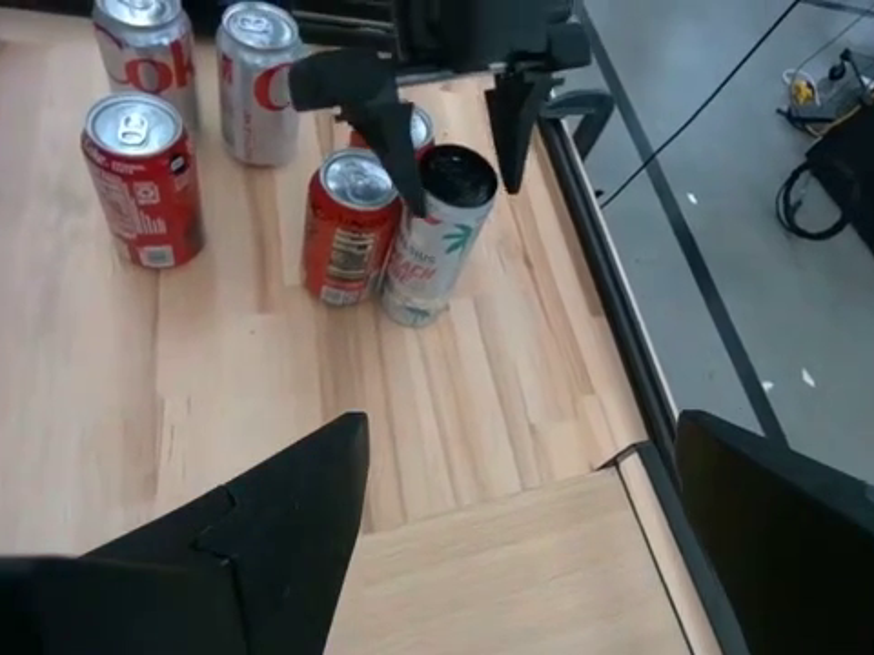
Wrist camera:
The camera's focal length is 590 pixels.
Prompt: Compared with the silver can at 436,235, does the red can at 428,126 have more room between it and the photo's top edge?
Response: no

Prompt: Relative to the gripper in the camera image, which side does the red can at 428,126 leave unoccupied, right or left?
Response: right

